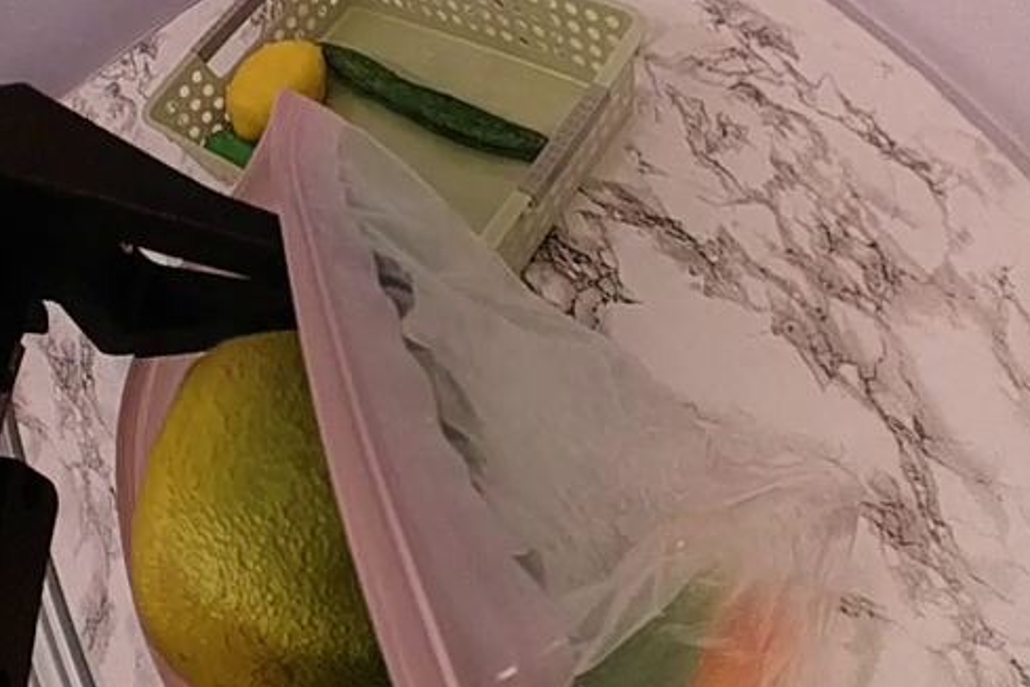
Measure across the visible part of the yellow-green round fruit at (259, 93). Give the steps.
Physical span ≈ 8.1 cm
Opposite edges: (227, 114), (320, 55)
Apparent span = √((320 − 227)² + (114 − 55)²) = 110 px
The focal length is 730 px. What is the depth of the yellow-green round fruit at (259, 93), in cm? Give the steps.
Depth = focal length × physical span ÷ apparent span = 730 × 8.1 ÷ 110 = 53.8 cm
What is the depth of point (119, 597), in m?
0.41
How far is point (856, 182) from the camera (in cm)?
41.1
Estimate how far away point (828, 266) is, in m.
0.39
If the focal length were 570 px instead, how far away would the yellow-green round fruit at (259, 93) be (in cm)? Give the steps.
Depth = focal length × physical span ÷ apparent span = 570 × 8.1 ÷ 110 = 42.0 cm
